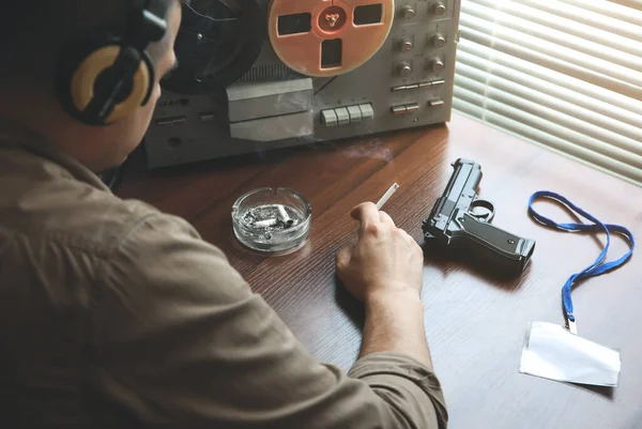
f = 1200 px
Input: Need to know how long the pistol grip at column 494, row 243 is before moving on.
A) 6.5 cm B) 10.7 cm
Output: B)
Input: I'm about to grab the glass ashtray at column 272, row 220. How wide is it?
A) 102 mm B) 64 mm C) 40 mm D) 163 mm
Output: A)
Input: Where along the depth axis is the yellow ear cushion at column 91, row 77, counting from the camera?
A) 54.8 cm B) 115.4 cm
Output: B)
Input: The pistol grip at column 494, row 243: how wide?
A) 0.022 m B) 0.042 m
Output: B)
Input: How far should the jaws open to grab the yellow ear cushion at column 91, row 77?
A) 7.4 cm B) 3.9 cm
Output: A)
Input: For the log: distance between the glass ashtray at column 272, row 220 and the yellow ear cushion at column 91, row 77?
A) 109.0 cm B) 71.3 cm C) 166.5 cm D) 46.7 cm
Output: D)
